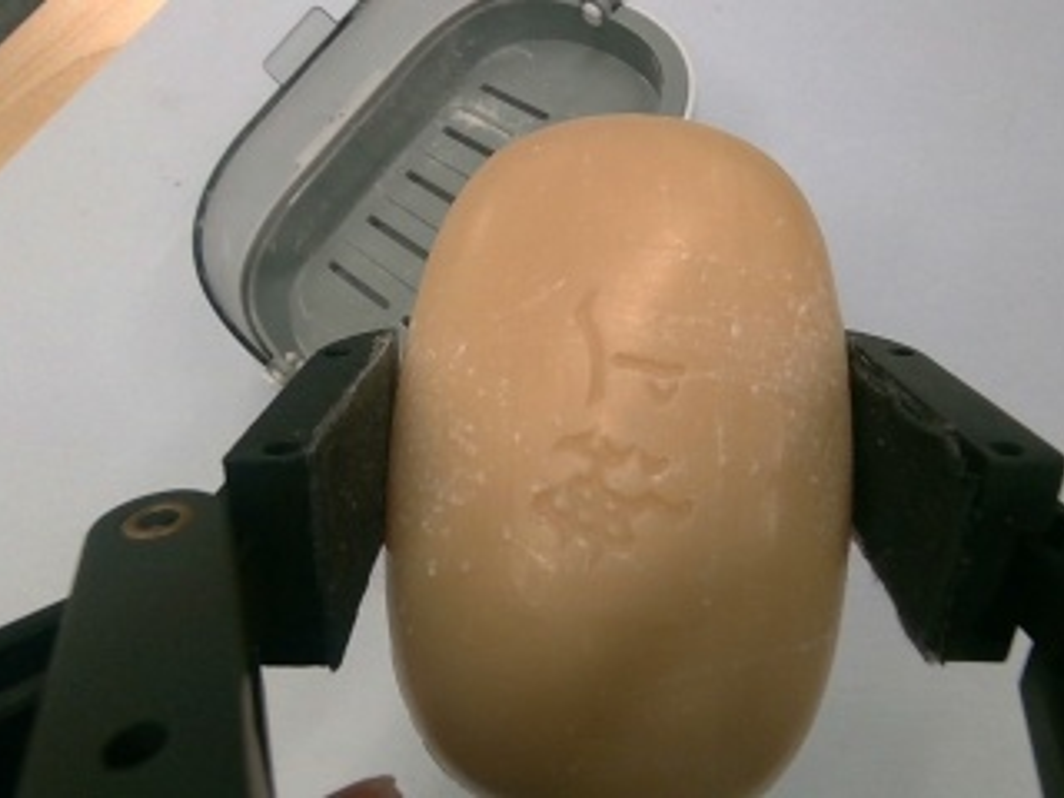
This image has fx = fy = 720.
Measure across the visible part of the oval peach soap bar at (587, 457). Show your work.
True span ~ 5.6 cm
Opposite edges: (394, 457), (849, 457)
Span in the image = 849 - 394 = 455 px
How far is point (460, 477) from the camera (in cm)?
8.1
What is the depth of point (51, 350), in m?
0.227
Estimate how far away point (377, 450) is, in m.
0.090
